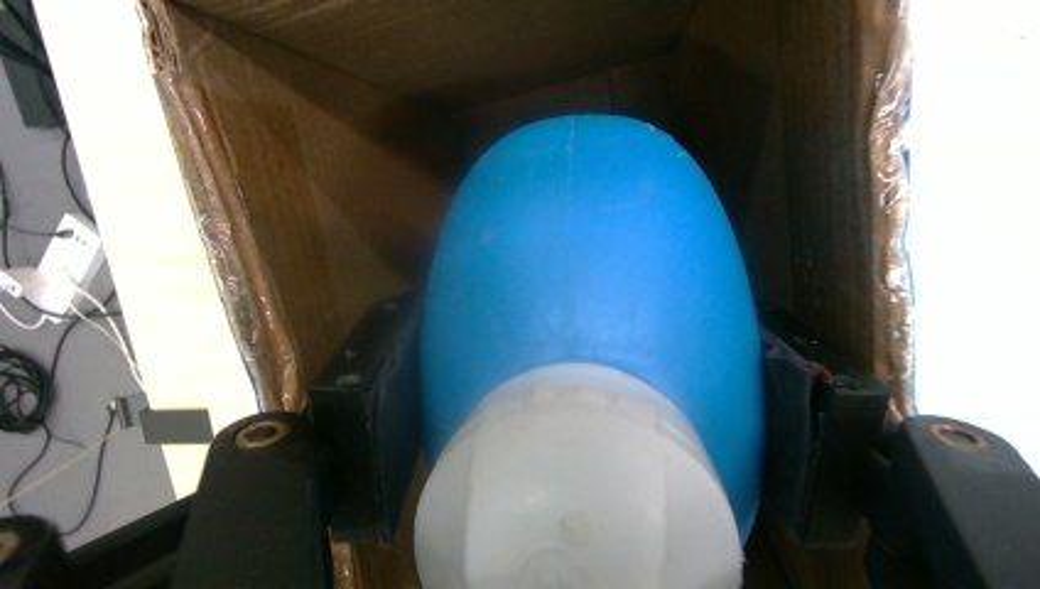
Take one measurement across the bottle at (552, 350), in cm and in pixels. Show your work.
True size ≈ 5.2 cm
Endpoints: (423, 350), (759, 350)
Size in the image = 759 − 423 = 336 px
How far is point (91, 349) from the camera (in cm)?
107.5
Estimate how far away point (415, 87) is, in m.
0.17
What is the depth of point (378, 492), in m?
0.07
